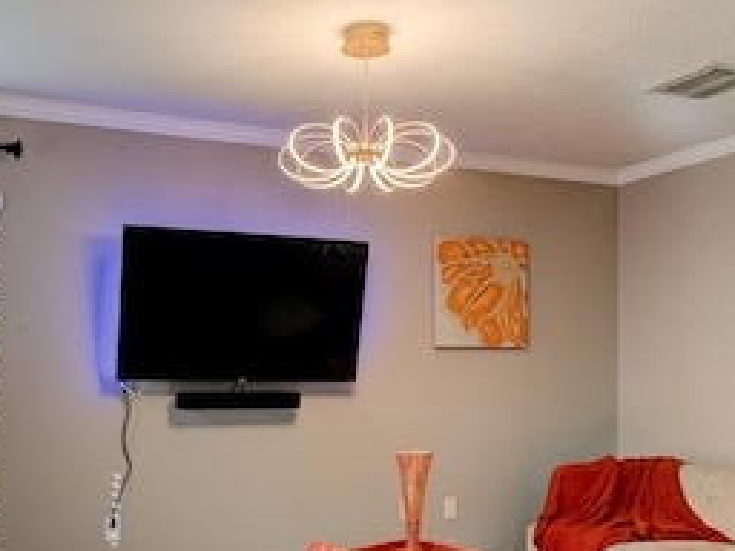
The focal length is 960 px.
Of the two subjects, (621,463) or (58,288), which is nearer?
(58,288)

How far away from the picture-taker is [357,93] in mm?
4336

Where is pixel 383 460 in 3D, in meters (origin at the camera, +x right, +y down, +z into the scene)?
(0.08, 1.00, 5.10)

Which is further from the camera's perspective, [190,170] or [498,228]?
[498,228]

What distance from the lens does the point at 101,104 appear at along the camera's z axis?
4.42m

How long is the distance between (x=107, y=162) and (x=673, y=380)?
3353 millimetres

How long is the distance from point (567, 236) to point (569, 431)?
3.81ft

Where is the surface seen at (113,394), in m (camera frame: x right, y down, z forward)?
(-1.21, 0.56, 4.42)

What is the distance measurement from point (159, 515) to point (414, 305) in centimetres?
180

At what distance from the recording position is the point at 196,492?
458cm

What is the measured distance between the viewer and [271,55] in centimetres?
378

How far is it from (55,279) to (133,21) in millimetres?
1438

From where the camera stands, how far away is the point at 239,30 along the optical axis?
3502 millimetres

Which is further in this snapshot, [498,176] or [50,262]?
[498,176]

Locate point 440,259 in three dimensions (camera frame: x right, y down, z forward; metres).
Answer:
(0.39, -0.08, 5.40)

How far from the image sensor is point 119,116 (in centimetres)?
454

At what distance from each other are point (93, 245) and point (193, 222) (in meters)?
0.52

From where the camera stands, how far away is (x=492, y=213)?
5.60m

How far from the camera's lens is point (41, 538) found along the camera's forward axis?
4.19 metres

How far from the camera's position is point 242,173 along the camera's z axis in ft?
16.0

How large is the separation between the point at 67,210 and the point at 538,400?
9.51 ft
